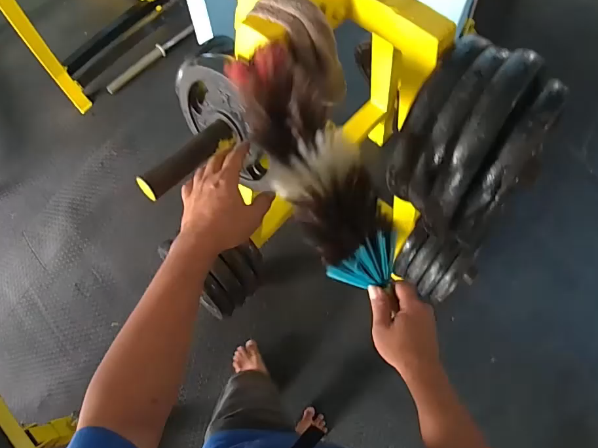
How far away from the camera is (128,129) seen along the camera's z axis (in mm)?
1602

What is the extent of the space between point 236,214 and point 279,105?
5.82 inches

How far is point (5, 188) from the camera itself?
60.00 inches

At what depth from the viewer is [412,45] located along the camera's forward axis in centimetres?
51.7

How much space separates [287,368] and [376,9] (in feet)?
3.528

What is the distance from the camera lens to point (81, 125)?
161.8 cm

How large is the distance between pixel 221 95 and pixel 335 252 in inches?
11.35

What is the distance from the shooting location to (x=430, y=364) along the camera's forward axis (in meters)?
0.423

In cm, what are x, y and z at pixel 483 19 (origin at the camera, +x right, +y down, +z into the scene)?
(105.6, -117.1, 192.3)

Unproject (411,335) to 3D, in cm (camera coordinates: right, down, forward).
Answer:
(12.6, 12.5, 42.8)

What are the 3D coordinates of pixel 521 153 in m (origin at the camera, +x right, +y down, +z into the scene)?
(0.283, -0.089, 0.453)

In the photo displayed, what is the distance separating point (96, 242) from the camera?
4.598ft

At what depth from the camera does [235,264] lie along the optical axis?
93.0 centimetres

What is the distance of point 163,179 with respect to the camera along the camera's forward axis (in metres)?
0.549

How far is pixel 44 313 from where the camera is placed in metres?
1.311

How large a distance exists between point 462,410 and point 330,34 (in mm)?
513
